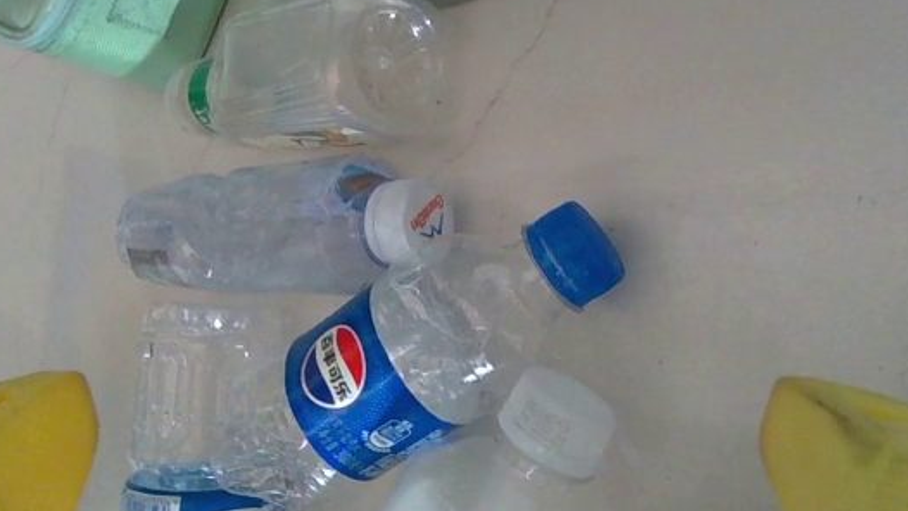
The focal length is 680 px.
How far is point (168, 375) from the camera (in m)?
0.278
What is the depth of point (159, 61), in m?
0.390
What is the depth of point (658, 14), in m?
0.232
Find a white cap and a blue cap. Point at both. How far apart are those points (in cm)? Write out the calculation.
White cap: pixel (554, 420), depth: about 18.8 cm
Blue cap: pixel (570, 247), depth: about 20.4 cm
Difference across the image: about 4.7 cm
Depth difference = 20.4 - 18.8 = 1.6 cm
Straight-line distance = sqrt(difference across the image^2 + depth difference^2) = sqrt(4.7^2 + 1.6^2) = 5.0 cm
